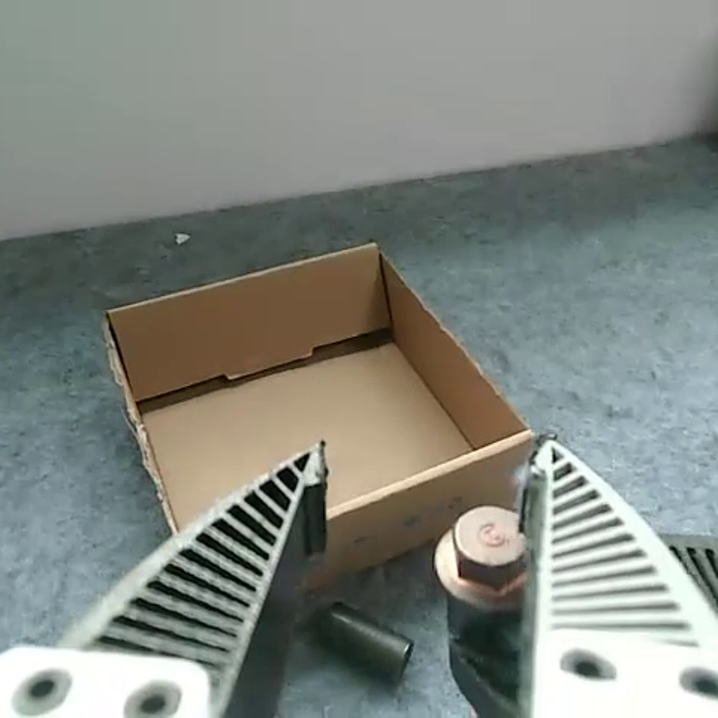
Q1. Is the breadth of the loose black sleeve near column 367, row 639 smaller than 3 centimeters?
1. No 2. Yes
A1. 2

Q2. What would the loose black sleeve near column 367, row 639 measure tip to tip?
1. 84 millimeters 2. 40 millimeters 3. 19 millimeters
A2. 2

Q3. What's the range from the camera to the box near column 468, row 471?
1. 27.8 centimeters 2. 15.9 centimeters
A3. 1

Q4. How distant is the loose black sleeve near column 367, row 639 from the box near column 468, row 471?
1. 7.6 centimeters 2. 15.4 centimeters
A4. 1

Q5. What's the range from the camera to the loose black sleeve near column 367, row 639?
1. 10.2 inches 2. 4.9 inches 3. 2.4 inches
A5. 1

